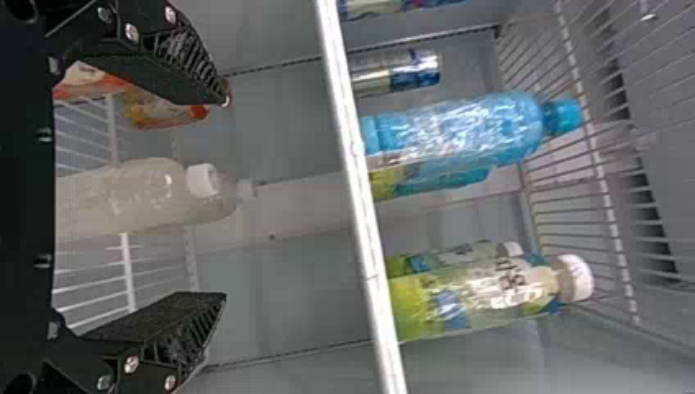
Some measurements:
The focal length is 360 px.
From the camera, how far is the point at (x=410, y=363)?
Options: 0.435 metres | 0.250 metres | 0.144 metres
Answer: 0.435 metres
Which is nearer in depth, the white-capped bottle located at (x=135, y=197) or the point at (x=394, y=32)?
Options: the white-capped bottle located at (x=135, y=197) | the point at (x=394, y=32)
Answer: the white-capped bottle located at (x=135, y=197)
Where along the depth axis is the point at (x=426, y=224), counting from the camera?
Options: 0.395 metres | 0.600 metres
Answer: 0.600 metres
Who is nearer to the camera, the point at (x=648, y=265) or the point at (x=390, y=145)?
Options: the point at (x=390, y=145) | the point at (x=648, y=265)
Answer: the point at (x=390, y=145)
